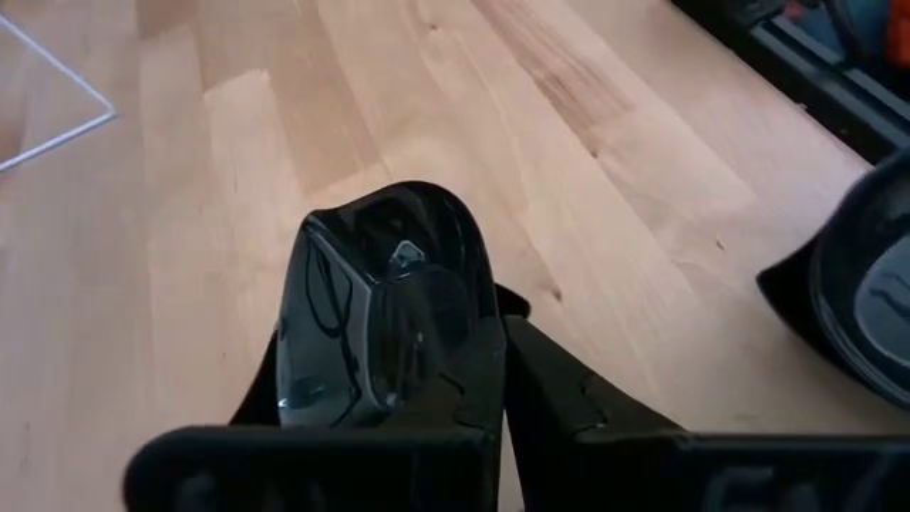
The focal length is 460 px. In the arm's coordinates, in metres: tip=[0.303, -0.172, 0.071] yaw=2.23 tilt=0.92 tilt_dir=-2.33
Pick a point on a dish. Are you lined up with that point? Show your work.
Dish: pixel (387, 313)
Where the gripper would land if lowered vertically: (527, 415)
Gap right in the picture ≈ -0.033 m
Gap up in the picture ≈ 0.016 m
Picture right, in the arm's axes = (cos(yaw), sin(yaw)) = (cos(2.23), sin(2.23)) = (-0.612, 0.790)
Picture up, in the arm's axes = (-sin(yaw), cos(yaw)) = (-0.790, -0.612)
Move = gap right * picture right + gap up * picture up = -0.033 * (-0.612, 0.790) + 0.016 * (-0.790, -0.612) = (0.008, -0.036) m
New position = tip + move = (0.303, -0.172) + (0.008, -0.036) = (0.311, -0.208) m
Distance to move = sqrt(0.008^2 + (-0.036)^2) = 0.037 m
Lined up (within 0.02 m)? 0.037 >= 0.02, so no
